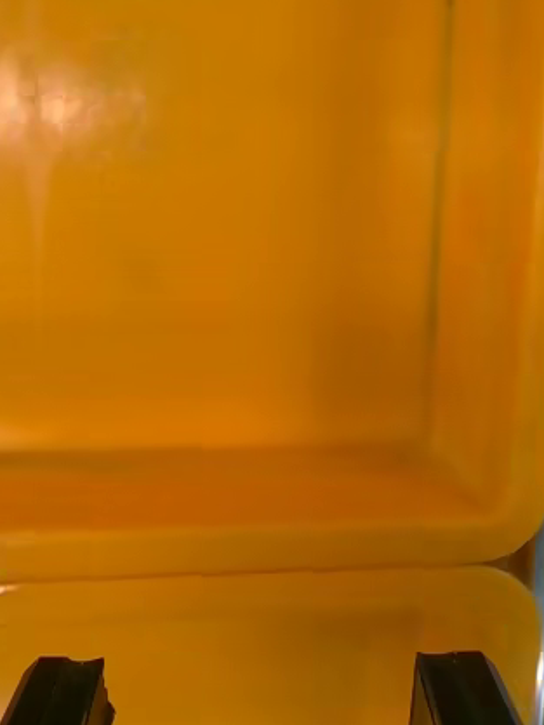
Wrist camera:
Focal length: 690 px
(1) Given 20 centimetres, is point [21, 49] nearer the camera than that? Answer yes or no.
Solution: No
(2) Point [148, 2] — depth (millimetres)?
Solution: 240 millimetres
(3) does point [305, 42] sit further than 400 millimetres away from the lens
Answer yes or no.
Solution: No
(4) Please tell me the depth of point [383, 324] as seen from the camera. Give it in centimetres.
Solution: 27.3 centimetres
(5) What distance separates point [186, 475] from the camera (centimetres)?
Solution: 25.2 centimetres
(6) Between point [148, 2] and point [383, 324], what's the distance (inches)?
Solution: 5.8 inches
